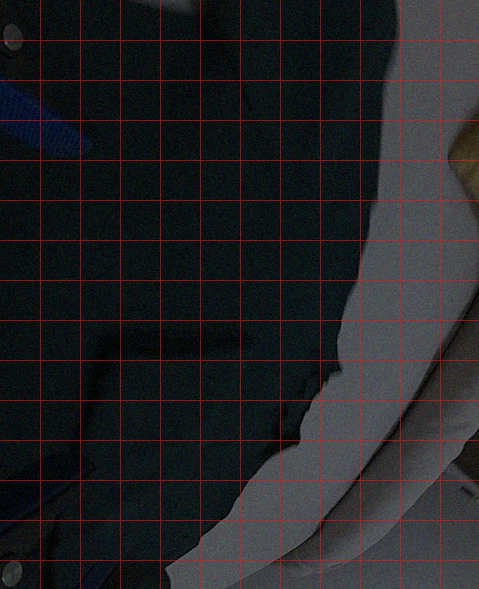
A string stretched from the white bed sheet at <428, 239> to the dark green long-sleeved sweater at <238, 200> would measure 27.7 cm.
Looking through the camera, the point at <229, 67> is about 15.9 cm away.
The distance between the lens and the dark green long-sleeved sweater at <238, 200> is 20.1 cm.
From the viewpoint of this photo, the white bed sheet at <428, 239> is 38.6 cm away.
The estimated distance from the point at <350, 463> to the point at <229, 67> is 64.5 cm.
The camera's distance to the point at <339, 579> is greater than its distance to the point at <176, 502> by 103.1 cm.
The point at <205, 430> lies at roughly 27.9 cm from the camera.
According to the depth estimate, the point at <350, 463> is 62.4 cm from the camera.
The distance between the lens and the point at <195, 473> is 32.2 cm.
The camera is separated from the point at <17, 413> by 17.8 cm.
